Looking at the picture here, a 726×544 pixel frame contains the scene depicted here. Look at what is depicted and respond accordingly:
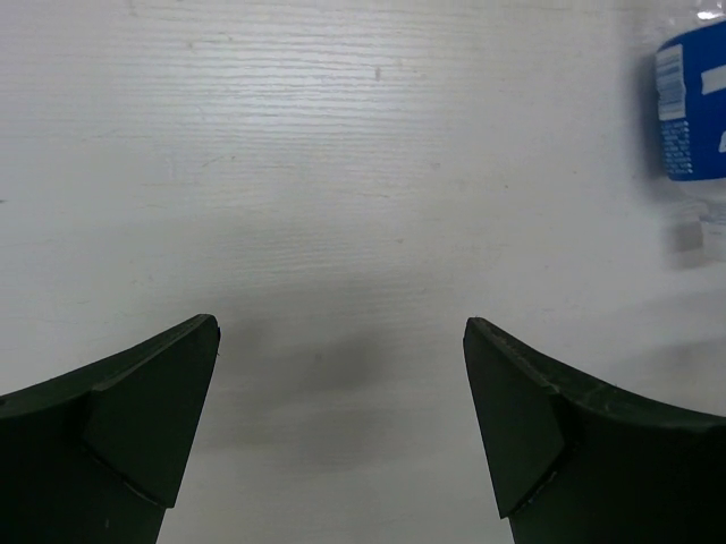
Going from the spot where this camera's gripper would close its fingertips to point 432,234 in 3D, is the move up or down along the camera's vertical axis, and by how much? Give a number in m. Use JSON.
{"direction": "up", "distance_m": 0.039}

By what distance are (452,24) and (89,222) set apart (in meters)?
0.205

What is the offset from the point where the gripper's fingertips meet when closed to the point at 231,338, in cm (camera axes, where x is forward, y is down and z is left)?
(8.6, 1.6, 5.9)

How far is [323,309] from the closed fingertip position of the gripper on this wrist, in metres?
0.090

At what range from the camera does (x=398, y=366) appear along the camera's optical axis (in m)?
0.251

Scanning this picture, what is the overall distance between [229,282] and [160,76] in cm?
10.4

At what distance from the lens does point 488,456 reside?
124 mm

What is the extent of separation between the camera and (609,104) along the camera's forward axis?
239mm

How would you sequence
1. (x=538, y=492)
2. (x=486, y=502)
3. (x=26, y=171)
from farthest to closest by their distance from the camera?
(x=486, y=502), (x=26, y=171), (x=538, y=492)

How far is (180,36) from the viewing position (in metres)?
0.206

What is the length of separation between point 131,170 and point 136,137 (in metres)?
0.016

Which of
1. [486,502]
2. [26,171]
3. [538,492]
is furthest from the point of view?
[486,502]

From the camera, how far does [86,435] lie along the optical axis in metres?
0.080

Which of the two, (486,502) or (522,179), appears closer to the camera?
(522,179)

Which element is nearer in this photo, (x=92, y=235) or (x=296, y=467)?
(x=92, y=235)

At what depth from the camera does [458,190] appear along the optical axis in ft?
0.777

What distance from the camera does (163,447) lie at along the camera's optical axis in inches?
4.38

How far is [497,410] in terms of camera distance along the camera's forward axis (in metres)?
0.114

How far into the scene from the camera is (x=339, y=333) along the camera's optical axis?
0.796ft

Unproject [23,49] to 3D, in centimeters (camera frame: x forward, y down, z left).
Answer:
(19.9, -10.2, 14.9)

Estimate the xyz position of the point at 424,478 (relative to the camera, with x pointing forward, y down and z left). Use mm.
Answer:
(266, 122, -42)

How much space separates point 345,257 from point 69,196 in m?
0.137

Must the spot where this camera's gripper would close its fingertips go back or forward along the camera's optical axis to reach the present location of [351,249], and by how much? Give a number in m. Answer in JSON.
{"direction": "forward", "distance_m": 0.086}

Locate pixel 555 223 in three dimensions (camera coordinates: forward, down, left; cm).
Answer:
(24.7, -2.9, -11.2)

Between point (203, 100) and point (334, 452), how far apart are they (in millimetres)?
200

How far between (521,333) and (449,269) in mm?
59

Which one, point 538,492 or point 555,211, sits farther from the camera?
point 555,211
